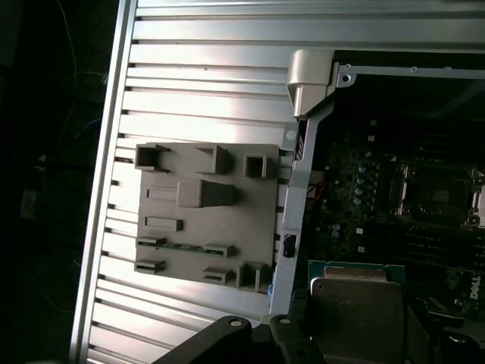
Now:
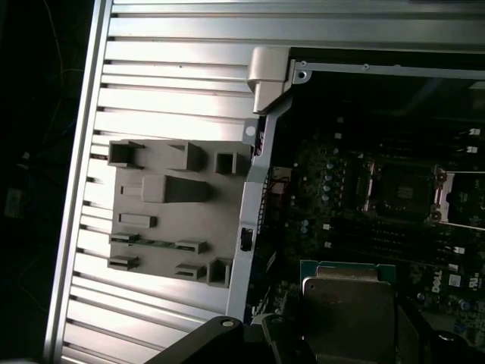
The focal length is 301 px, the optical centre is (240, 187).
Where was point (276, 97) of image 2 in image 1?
[319, 101]
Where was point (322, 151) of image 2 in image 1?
[353, 154]
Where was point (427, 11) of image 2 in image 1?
[463, 11]
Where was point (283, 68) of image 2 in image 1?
[326, 71]
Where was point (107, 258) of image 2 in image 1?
[134, 262]
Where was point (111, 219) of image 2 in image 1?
[135, 222]
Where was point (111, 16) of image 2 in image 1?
[135, 19]
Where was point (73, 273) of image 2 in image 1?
[98, 276]
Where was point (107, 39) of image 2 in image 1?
[132, 42]
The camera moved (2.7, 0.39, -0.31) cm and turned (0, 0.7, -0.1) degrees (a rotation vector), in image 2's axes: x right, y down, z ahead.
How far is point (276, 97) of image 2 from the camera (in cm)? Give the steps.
In image 1: (319, 101)
Lens distortion: small
Corrected for the turn = (319, 101) rotated by (0, -0.7, 0.1) degrees = (315, 101)
Disparity in x = 315 - 276 = 39 px
Pixels from centre = 315 - 240 = 75 px
Depth = (focal length * move right - pixels from centre * move ahead) / disparity = (301 * 2.7 - 75 * (-0.31)) / 39 = (812.7 - (-23.25)) / 39 = 835.95 / 39 = 21.4 cm
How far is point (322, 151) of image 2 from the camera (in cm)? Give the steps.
In image 1: (353, 154)
Lens distortion: small
Corrected for the turn = (353, 154) rotated by (0, -0.7, 0.1) degrees = (349, 154)
Disparity in x = 349 - 322 = 27 px
Pixels from centre = 349 - 240 = 109 px
Depth = (focal length * move right - pixels from centre * move ahead) / disparity = (301 * 2.7 - 109 * (-0.31)) / 27 = (812.7 - (-33.79)) / 27 = 846.49 / 27 = 31.4 cm
